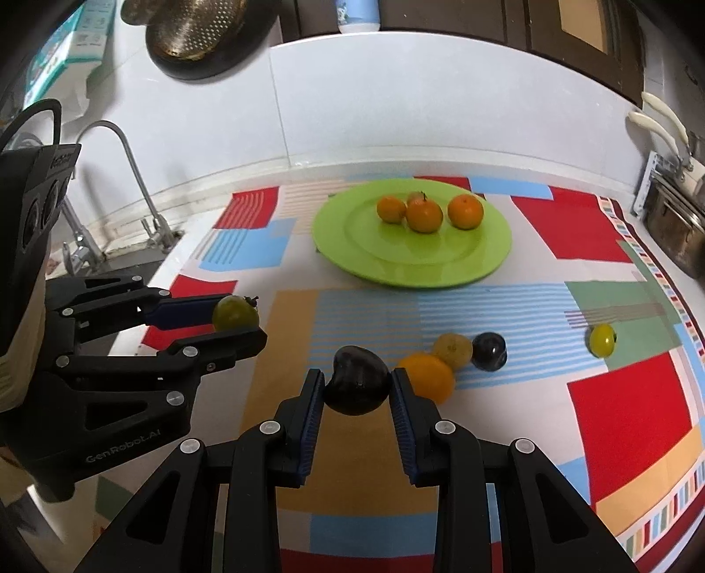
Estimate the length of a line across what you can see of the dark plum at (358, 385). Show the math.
Real span ≈ 2.9 cm
Endpoints: (350, 416), (369, 350)
Span in pixels = √((369 - 350)² + (416 - 350)²) = 69 px
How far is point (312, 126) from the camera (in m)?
0.335
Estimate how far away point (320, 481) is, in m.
0.136
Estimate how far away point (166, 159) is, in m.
0.349
